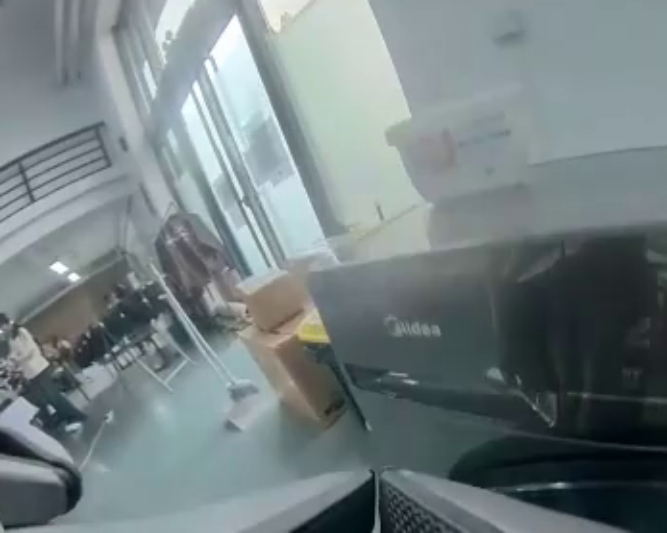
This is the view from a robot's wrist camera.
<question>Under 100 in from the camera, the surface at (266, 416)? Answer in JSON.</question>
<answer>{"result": true}</answer>
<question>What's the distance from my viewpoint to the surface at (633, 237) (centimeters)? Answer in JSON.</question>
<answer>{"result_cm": 9.3}</answer>
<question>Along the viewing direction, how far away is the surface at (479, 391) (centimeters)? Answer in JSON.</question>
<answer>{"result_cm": 17.7}</answer>
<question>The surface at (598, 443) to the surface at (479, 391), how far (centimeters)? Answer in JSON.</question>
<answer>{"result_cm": 9.3}</answer>
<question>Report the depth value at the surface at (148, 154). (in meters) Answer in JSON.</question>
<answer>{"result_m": 3.539}</answer>
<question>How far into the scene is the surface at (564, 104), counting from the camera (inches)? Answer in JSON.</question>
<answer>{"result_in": 24.3}</answer>
